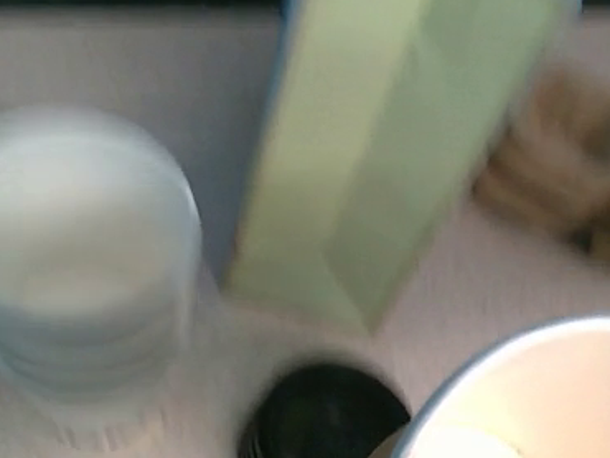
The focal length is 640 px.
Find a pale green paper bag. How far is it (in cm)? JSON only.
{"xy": [422, 27], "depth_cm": 26.1}
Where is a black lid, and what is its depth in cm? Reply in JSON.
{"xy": [327, 414], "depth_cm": 36.8}
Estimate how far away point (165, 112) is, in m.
0.488
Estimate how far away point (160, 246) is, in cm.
24.3
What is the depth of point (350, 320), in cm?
44.6
